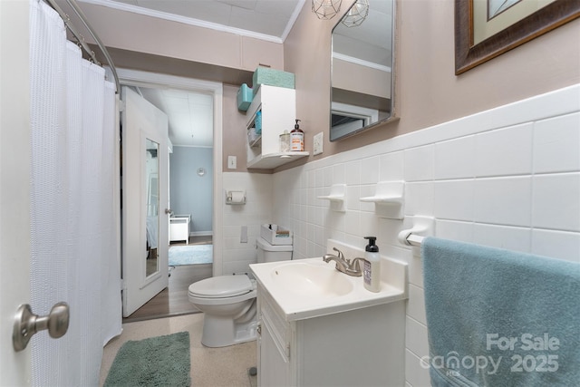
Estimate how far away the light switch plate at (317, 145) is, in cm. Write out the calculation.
Edge pixels: (318, 133), (317, 155)
Real span ~ 12.9 cm
Span in the image = sqrt((318 - 317)**2 + (155 - 133)**2) = 22 px
Focal length ~ 230 px
Depth = focal length * real span / span in the image = 230 * 12.9 / 22 = 134.9 cm
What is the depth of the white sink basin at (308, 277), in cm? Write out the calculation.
Edge pixels: (274, 280), (351, 281)
Real span ~ 34.9 cm
Span in the image = sqrt((351 - 274)**2 + (281 - 280)**2) = 77 px
Depth = focal length * real span / span in the image = 230 * 34.9 / 77 = 104.2 cm
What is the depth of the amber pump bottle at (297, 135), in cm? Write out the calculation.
Edge pixels: (297, 119), (297, 151)
Real span ~ 21.1 cm
Span in the image = 151 - 119 = 32 px
Depth = focal length * real span / span in the image = 230 * 21.1 / 32 = 151.7 cm
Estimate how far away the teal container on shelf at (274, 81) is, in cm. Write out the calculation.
Edge pixels: (252, 81), (294, 74)
Real span ~ 31.2 cm
Span in the image = sqrt((294 - 252)**2 + (81 - 74)**2) = 43 px
Depth = focal length * real span / span in the image = 230 * 31.2 / 43 = 166.9 cm
